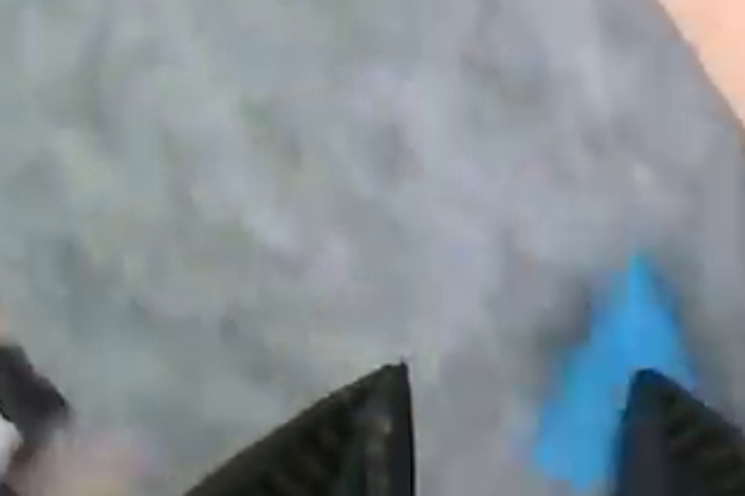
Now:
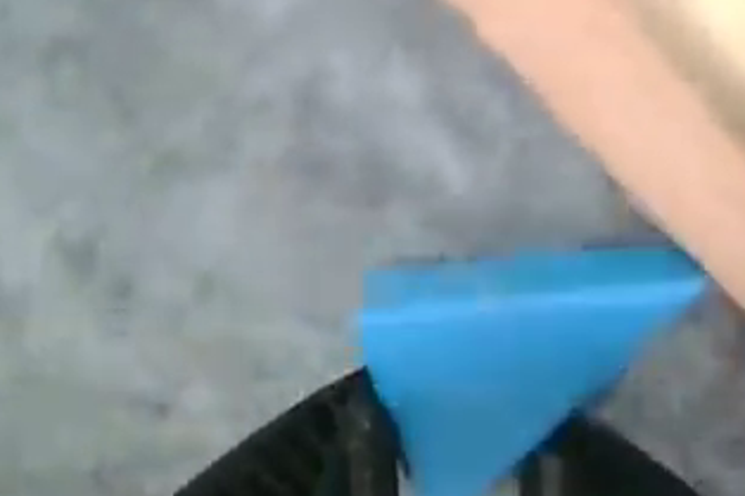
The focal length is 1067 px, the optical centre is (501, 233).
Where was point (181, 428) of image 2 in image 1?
[314, 289]
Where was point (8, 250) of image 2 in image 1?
[198, 116]
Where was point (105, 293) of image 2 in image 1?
[274, 163]
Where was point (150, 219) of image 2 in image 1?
[329, 103]
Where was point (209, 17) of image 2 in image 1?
out of view
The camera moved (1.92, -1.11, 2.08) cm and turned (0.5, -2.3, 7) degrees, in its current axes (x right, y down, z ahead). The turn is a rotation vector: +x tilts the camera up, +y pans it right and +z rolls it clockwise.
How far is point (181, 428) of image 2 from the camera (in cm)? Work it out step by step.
In image 1: (314, 289)
Lens distortion: small
With the camera's turn undone = (314, 289) rotated by (-0.5, 2.3, -7) degrees = (366, 318)
Disparity in x = 366 - 181 = 185 px
Pixels from centre = 366 - 501 = -135 px
Depth = (focal length × move right - pixels from centre × move ahead) / disparity = (1067 × 1.92 - (-135) × 2.08) / 185 = (2048.64 - (-280.8)) / 185 = 2329.44 / 185 = 12.6 cm
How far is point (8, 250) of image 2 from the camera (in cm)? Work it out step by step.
In image 1: (198, 116)
Lens distortion: small
With the camera's turn undone = (198, 116) rotated by (-0.5, 2.3, -7) degrees = (233, 161)
Disparity in x = 233 - 8 = 225 px
Pixels from centre = 233 - 501 = -268 px
Depth = (focal length × move right - pixels from centre × move ahead) / disparity = (1067 × 1.92 - (-268) × 2.08) / 225 = (2048.64 - (-557.44)) / 225 = 2606.08 / 225 = 11.6 cm
